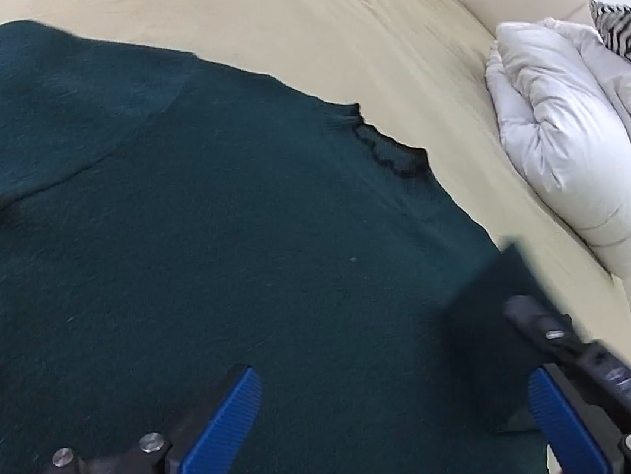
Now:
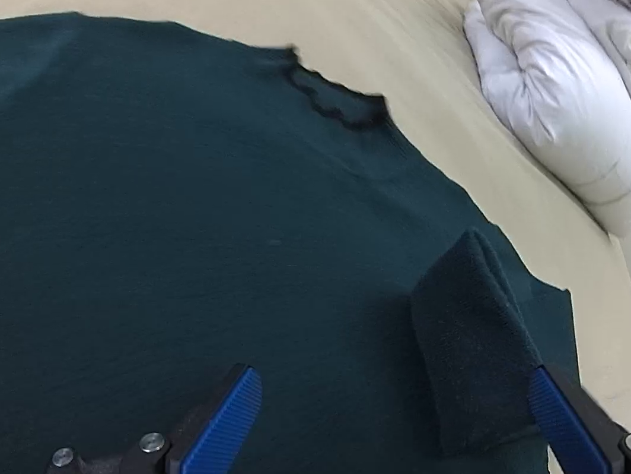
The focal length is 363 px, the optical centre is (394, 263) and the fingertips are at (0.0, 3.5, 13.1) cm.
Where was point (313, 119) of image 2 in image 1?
[373, 167]
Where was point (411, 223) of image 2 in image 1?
[446, 254]
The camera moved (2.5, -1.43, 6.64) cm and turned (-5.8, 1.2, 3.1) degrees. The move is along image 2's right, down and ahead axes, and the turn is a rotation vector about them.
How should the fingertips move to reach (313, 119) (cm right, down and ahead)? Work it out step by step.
Match in image 1: (373, 167)
Lens distortion: too large to triangulate
Depth ≈ 22.1 cm
Right of the camera ≈ -5.3 cm
Down from the camera ≈ -9.5 cm
From the fingertips = (right, down, depth) - fingertips = (-5.3, -9.5, 22.1) - (0.0, 3.5, 13.1) = (-5.3, -13.0, 9.0) cm
Between the fingers? no
